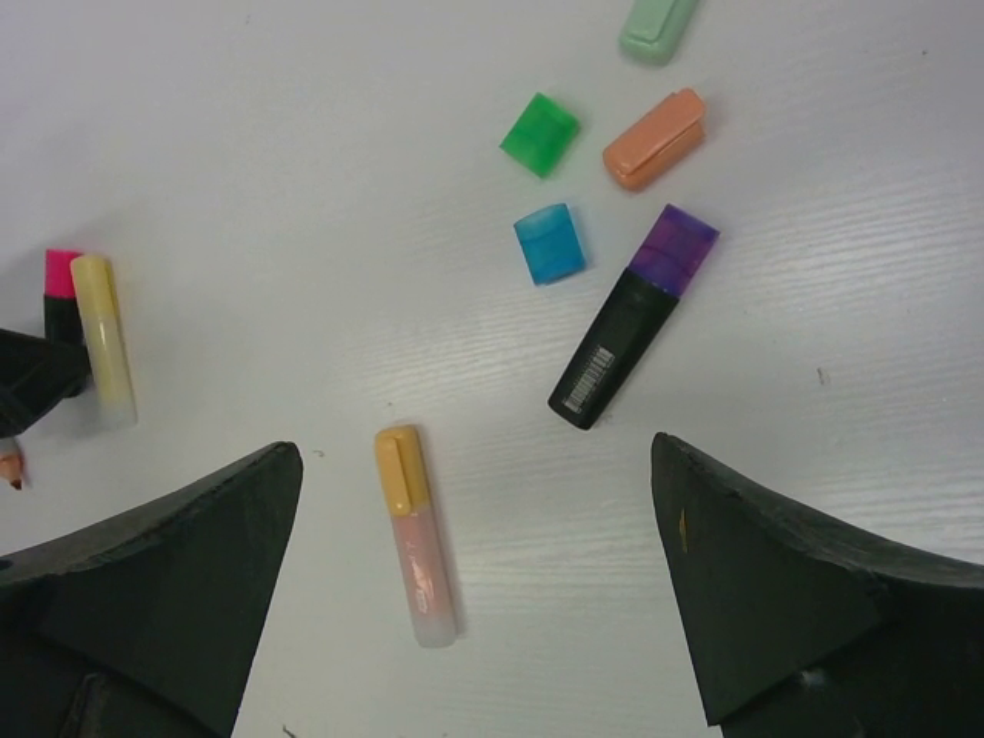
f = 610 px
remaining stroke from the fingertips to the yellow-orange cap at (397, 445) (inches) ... 4
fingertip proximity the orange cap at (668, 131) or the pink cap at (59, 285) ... orange cap
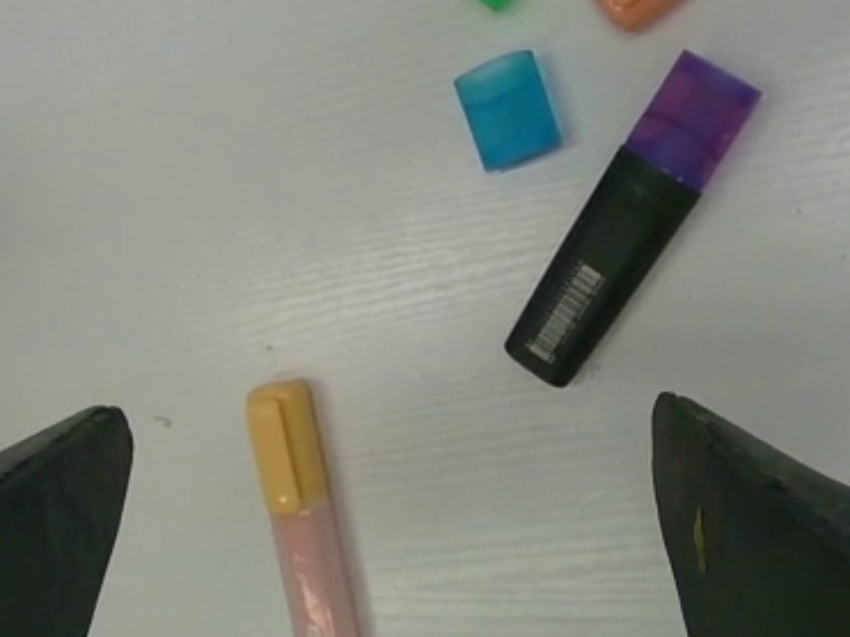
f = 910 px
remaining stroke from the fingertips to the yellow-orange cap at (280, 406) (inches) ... 4
